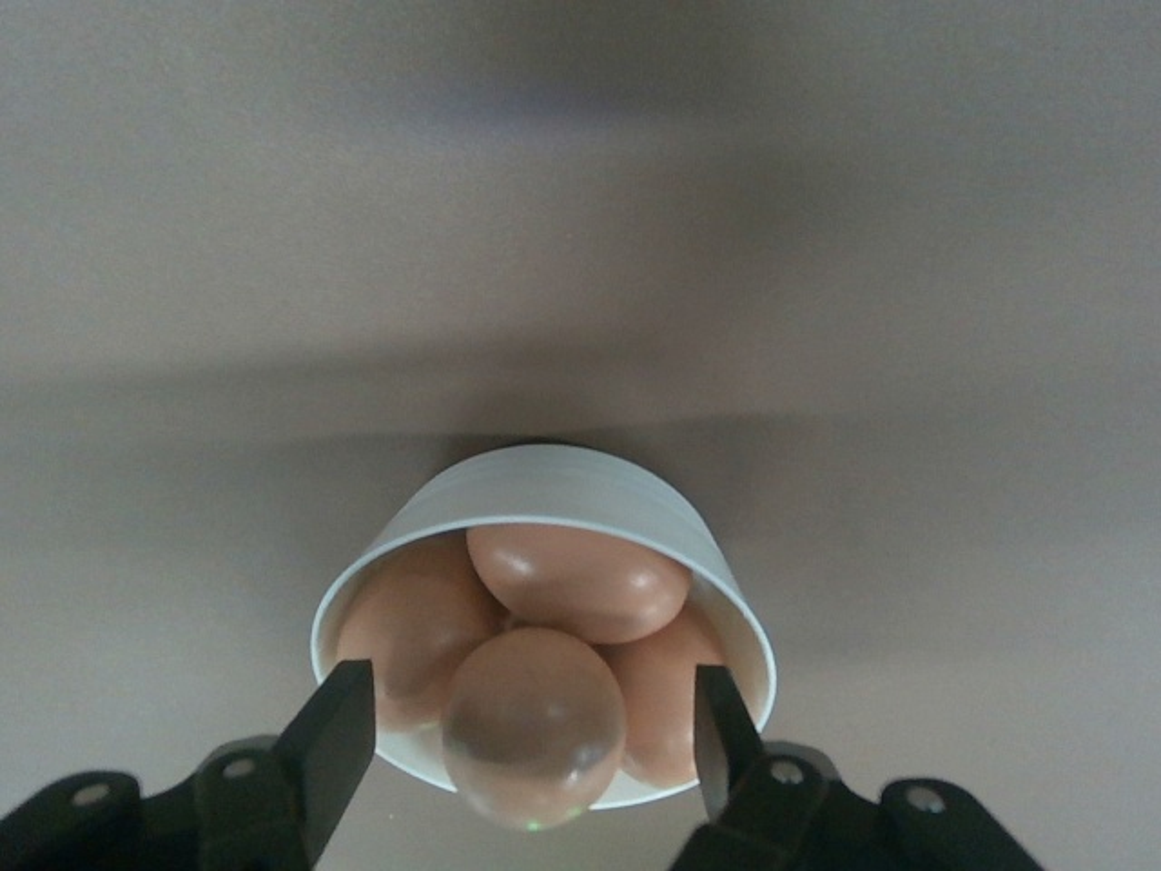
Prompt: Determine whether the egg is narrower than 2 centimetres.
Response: No

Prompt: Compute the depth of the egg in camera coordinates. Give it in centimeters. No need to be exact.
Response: About 15 centimetres from the camera.

